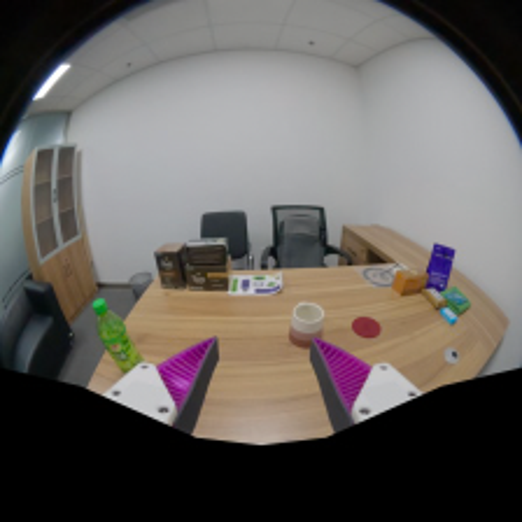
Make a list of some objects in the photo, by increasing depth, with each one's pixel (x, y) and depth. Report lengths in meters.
1. green plastic bottle: [113, 334]; 0.273 m
2. red round coaster: [367, 327]; 0.487 m
3. white and brown mug: [308, 318]; 0.492 m
4. orange box: [406, 283]; 0.581 m
5. dark brown box: [201, 250]; 0.632 m
6. dark brown box: [171, 257]; 0.647 m
7. dark brown box: [199, 278]; 0.670 m
8. black office chair: [299, 231]; 1.392 m
9. wooden cabinet: [353, 243]; 1.405 m
10. black office chair: [231, 224]; 1.603 m
11. gray trash bin: [138, 283]; 1.680 m

